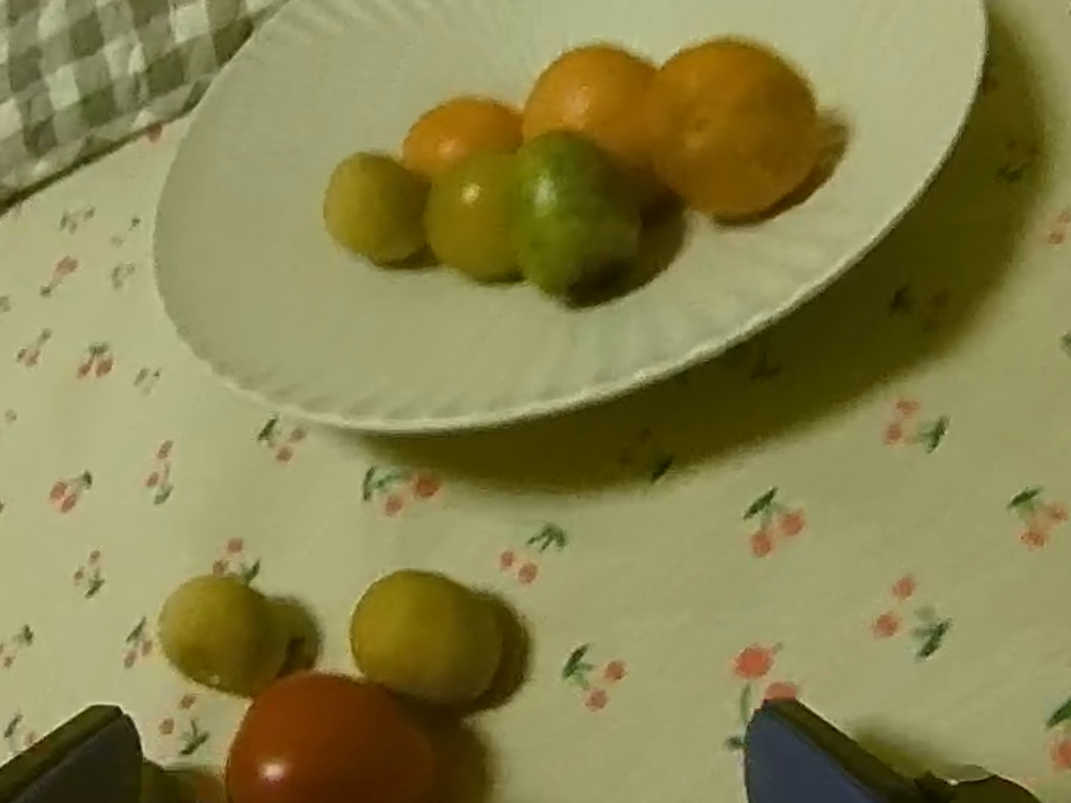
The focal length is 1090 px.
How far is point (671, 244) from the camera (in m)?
0.227
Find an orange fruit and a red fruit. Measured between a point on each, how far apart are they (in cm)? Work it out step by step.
Orange fruit: pixel (740, 136), depth ≈ 20.1 cm
Red fruit: pixel (328, 768), depth ≈ 18.3 cm
Offset in the image plane ≈ 14.0 cm
Depth offset = 20.1 - 18.3 = 1.8 cm
Distance = √(offset in the image plane² + depth offset²) = √(14.0² + 1.8²) = 14.1 cm
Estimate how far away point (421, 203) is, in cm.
25.4
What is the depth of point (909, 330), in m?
0.210
